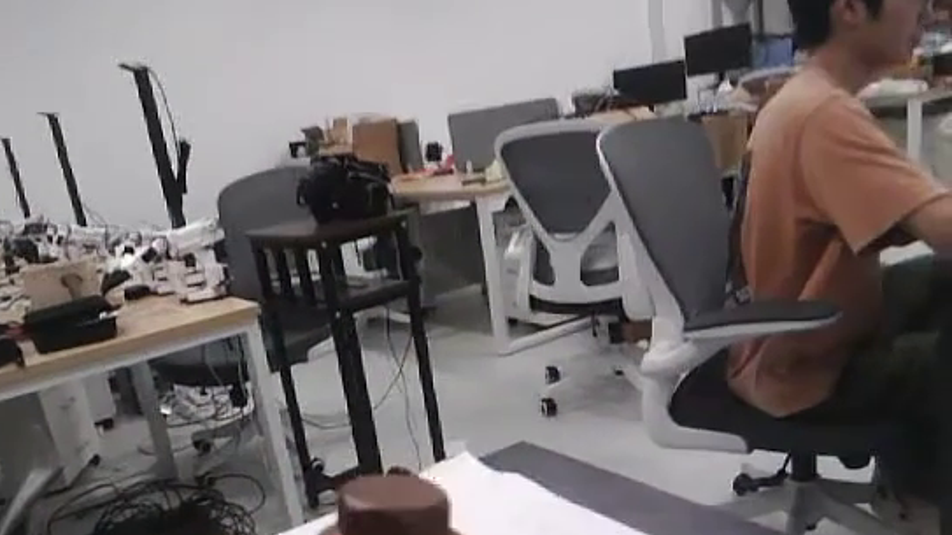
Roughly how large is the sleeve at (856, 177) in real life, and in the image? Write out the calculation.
True size ≈ 22.3 cm
Endpoints: (806, 127), (900, 221)
Size in the image = √((900 - 806)² + (221 - 127)²) = 133 px
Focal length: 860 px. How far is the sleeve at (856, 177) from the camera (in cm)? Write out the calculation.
Depth = focal length × true size / size in the image = 860 × 22.3 / 133 = 144.2 cm
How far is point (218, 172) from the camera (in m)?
4.98
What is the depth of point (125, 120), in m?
4.66
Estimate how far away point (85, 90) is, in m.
4.55
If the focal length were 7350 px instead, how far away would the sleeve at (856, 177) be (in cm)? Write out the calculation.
Depth = focal length × true size / size in the image = 7350 × 22.3 / 133 = 1232.4 cm
